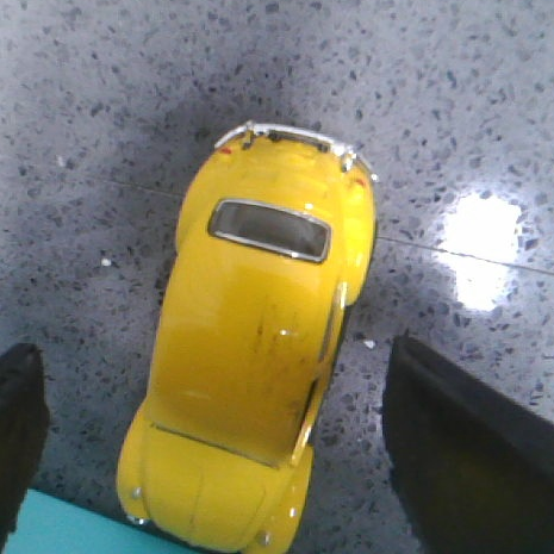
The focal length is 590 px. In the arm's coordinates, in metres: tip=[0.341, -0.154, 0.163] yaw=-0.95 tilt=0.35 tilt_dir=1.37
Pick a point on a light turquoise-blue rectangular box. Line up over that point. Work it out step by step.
Light turquoise-blue rectangular box: at (67, 534)
Spot straight below the gripper: (212, 403)
Error right in the picture: about -0.042 m
Error up in the picture: about -0.049 m
Picture right, in the arm's axes = (cos(yaw), sin(yaw)) = (cos(-0.95), sin(-0.95)) = (0.582, -0.813)
Picture up, in the arm's axes = (-sin(yaw), cos(yaw)) = (0.813, 0.582)
Move = error right * picture right + error up * picture up = -0.042 * (0.582, -0.813) + (-0.049) * (0.813, 0.582) = (-0.064, 0.006) m
New position = tip + move = (0.341, -0.154) + (-0.064, 0.006) = (0.277, -0.148) m
Distance to move = sqrt((-0.064)^2 + 0.006^2) = 0.064 m
Lined up before moving (within 0.02 m)? 0.064 >= 0.02, so no
